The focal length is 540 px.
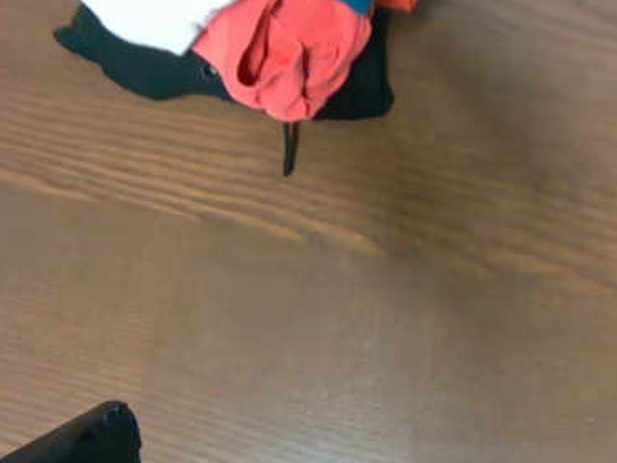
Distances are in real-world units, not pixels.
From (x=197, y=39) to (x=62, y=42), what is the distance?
162 millimetres

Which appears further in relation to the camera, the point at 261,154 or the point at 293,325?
the point at 261,154

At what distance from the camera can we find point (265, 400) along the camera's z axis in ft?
1.191

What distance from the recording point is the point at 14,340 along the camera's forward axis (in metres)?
0.403

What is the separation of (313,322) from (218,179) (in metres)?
0.129

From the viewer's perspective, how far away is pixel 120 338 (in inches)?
15.39

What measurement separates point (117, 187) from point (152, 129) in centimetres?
5.2

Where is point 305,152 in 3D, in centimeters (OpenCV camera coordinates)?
(-0.1, -5.9, 40.9)

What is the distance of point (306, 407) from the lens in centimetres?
35.8

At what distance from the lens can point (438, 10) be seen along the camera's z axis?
1.395 feet

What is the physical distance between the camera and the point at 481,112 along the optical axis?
39.5cm

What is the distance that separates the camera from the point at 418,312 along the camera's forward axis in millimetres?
362

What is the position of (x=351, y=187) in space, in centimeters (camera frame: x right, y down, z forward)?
(3.3, -3.2, 39.5)

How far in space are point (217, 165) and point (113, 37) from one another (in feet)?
0.351

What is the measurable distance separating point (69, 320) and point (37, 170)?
0.121 metres

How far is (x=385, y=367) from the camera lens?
1.169ft

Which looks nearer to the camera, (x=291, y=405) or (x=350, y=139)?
(x=291, y=405)

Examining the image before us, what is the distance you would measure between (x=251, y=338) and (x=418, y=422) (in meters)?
0.124

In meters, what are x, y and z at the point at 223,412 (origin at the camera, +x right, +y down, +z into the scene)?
(-0.054, 0.119, 0.366)

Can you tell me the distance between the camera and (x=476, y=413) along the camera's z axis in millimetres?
338
